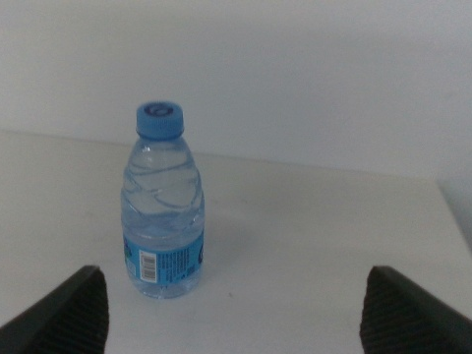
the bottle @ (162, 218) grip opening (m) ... 0.061
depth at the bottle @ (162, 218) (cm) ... 32.0
